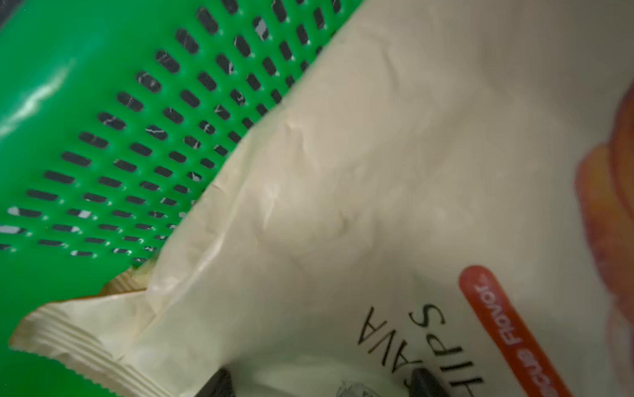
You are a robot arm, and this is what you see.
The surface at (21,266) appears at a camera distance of 9.4 centimetres.
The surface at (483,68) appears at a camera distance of 7.9 centimetres.
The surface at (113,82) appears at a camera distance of 8.1 centimetres.
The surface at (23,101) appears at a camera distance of 7.5 centimetres.
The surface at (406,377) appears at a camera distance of 8.1 centimetres.
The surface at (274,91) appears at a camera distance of 10.7 centimetres.
